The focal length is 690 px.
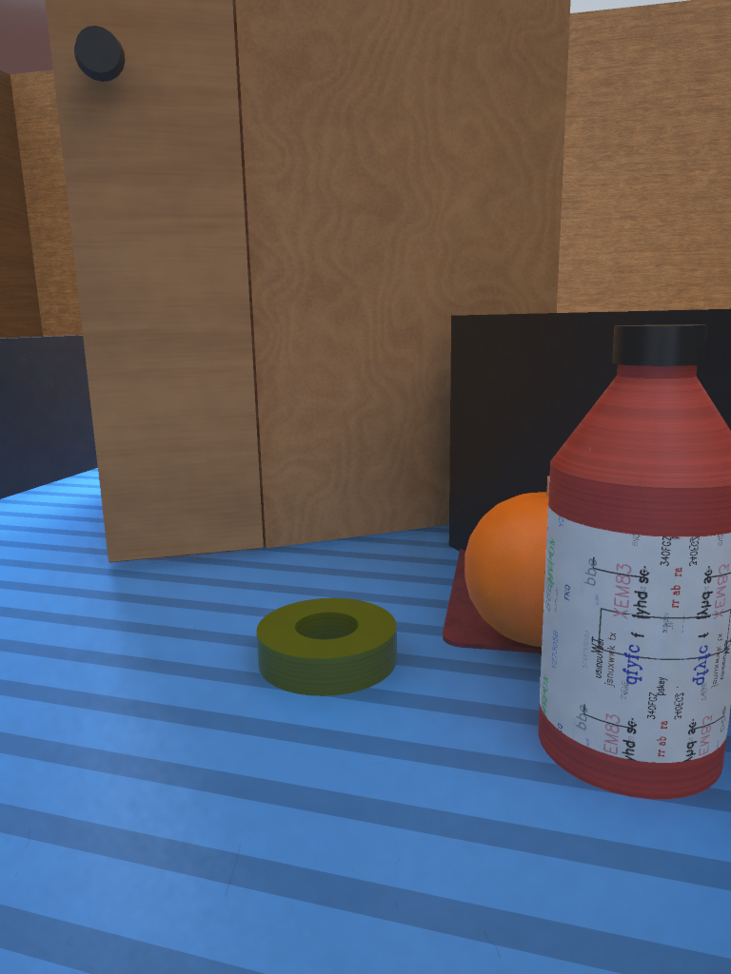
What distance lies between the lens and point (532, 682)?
32.8 centimetres

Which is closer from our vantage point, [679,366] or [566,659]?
[679,366]

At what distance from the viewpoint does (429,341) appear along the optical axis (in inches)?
20.84

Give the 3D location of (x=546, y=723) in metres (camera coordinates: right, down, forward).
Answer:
(0.071, 0.093, 0.273)

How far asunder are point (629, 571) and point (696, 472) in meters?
0.038

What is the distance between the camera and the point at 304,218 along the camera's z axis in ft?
1.567

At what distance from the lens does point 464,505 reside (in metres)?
0.499

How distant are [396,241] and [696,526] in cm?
35.0

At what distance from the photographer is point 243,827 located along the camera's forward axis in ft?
0.778

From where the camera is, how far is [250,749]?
0.919 ft

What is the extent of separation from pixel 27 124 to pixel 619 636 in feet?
16.386

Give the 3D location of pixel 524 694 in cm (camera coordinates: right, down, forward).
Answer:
(7.3, 9.5, 31.7)

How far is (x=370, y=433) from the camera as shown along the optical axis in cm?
52.9

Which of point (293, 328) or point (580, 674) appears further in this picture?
point (293, 328)

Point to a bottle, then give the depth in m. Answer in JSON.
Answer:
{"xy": [641, 578], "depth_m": 0.230}

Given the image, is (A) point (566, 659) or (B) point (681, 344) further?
(A) point (566, 659)

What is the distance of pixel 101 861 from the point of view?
22.4 cm

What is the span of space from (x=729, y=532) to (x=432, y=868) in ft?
0.474
